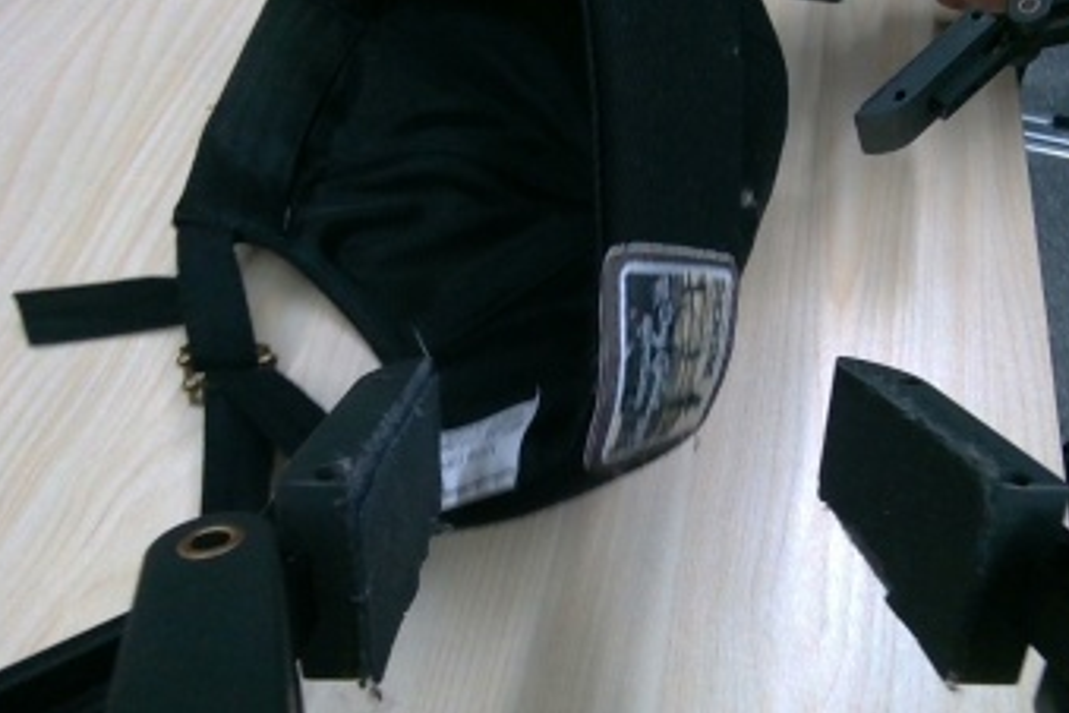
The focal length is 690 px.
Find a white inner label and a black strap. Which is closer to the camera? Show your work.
White inner label: at (487, 459), depth ≈ 18.8 cm
Black strap: at (96, 307), depth ≈ 21.5 cm
Comparison: 18.8 < 21.5
Closer: white inner label
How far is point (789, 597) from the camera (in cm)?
17.9
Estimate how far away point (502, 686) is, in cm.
16.7
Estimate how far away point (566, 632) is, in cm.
17.3
